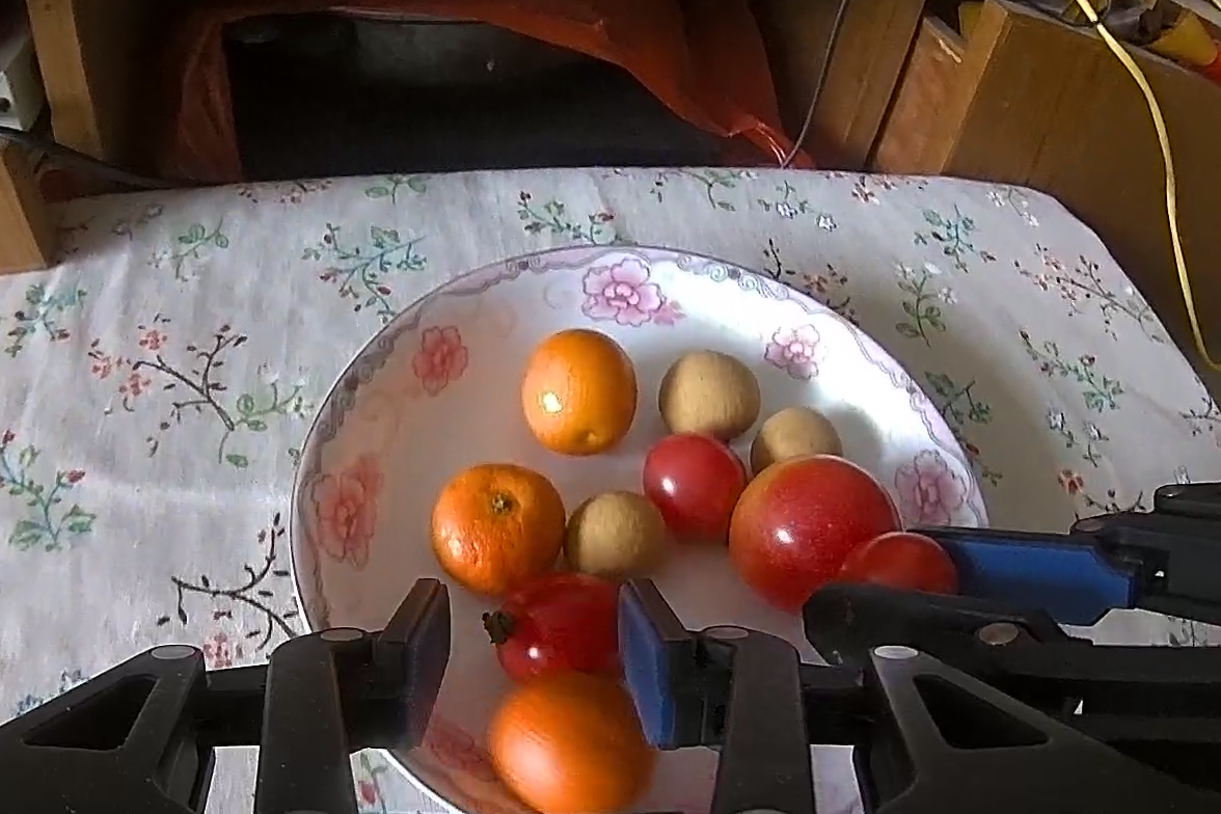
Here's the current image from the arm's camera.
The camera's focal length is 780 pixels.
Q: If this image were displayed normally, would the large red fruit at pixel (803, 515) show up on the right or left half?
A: right
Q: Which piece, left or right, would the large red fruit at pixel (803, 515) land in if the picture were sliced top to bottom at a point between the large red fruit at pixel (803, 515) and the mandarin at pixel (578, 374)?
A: right
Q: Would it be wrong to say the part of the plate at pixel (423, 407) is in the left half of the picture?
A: no
